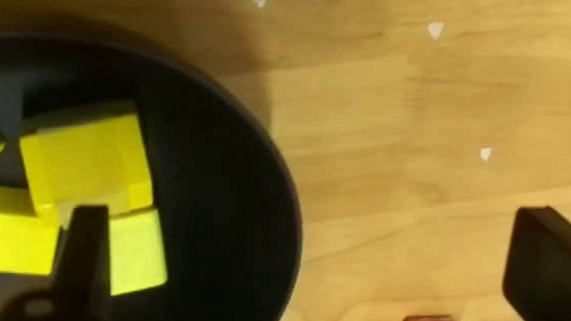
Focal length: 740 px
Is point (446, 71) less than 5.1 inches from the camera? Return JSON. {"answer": false}
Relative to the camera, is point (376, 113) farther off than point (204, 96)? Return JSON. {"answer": true}
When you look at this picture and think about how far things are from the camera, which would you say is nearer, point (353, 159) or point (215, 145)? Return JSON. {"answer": "point (215, 145)"}
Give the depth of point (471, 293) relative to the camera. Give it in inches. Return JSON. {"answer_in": 15.3}
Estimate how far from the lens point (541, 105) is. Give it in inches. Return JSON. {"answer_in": 13.2}
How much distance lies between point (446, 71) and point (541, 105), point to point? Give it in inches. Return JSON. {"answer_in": 2.0}
